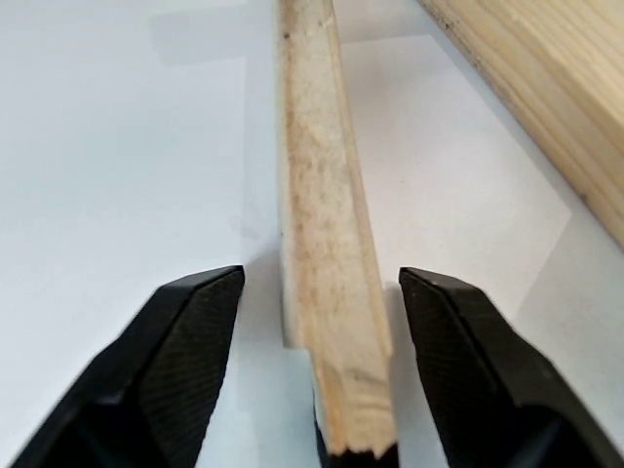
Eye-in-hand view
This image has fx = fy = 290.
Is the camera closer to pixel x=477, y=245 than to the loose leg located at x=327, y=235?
No
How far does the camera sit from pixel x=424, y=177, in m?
0.125 meters
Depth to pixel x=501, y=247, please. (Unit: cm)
11.5 centimeters
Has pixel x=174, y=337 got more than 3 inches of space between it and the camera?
No
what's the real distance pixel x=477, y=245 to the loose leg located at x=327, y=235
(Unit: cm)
7.0 centimeters
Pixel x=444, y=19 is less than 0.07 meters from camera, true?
No
